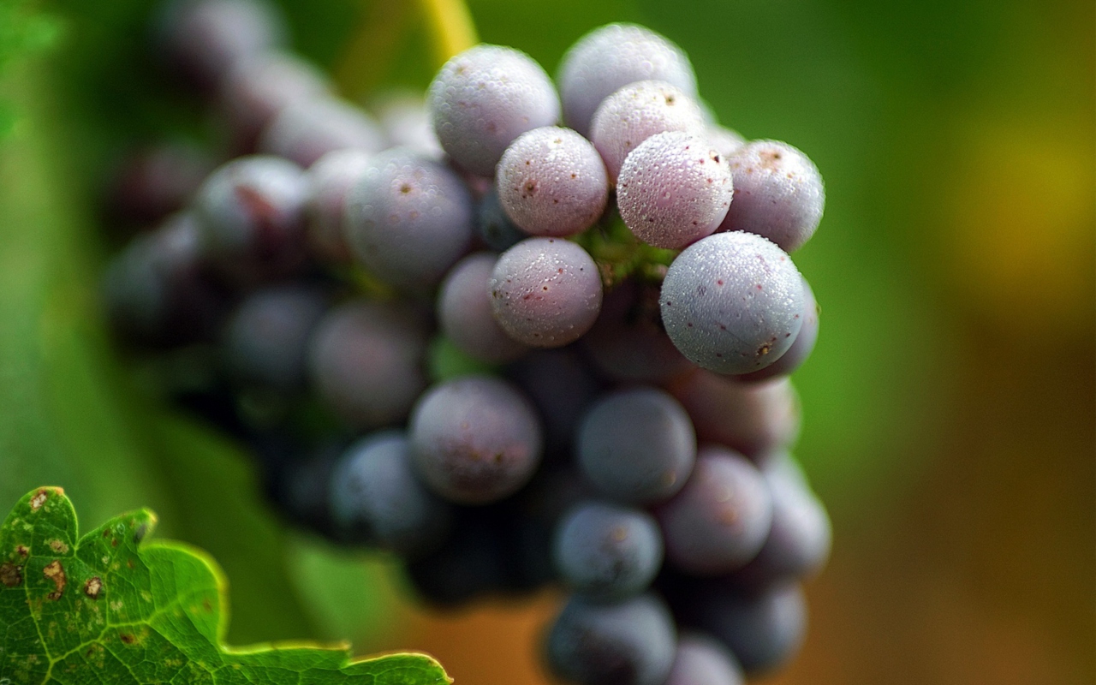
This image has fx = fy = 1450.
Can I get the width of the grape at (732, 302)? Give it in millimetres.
13 millimetres
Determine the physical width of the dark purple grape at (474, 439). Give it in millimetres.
14 millimetres
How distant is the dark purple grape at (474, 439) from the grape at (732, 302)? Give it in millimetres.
36 millimetres
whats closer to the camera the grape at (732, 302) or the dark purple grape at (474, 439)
The grape
